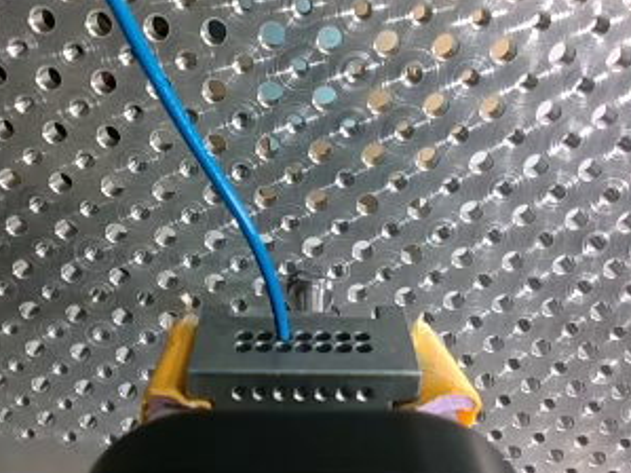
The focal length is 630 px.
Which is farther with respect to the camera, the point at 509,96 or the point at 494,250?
the point at 494,250

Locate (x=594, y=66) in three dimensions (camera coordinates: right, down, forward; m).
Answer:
(0.097, -0.059, 0.228)

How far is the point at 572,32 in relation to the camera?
0.224m

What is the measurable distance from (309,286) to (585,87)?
0.413 feet

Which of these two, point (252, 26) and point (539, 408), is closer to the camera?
point (252, 26)

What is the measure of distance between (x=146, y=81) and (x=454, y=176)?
120mm

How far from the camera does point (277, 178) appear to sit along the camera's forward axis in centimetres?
24.6

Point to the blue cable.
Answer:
(193, 140)

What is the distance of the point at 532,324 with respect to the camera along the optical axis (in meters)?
0.274

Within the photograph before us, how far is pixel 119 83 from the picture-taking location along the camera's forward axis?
0.760 ft

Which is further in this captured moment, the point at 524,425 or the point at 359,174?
the point at 524,425

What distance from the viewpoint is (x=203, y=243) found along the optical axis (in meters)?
0.259

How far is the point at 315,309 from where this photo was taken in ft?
0.846

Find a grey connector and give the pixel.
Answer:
[302, 347]

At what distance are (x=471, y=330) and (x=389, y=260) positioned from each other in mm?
50

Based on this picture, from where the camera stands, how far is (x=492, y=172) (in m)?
0.245

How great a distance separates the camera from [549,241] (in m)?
0.258

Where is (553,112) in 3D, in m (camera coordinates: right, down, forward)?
(0.087, -0.045, 0.236)

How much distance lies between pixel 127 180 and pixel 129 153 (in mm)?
11
